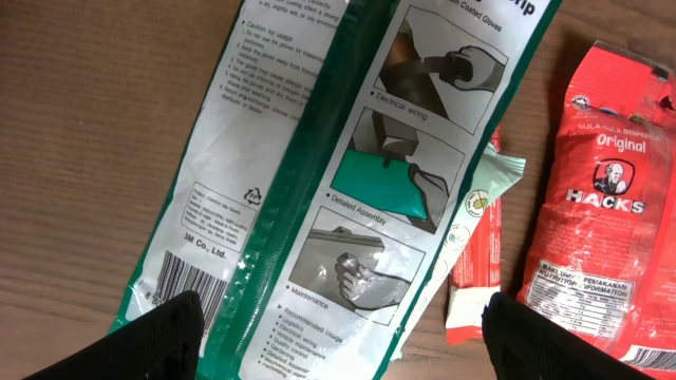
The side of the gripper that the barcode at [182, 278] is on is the left.
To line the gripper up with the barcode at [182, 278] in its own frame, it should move 7.4 cm to the left and 3.5 cm down.
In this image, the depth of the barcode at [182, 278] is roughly 16.0 cm.
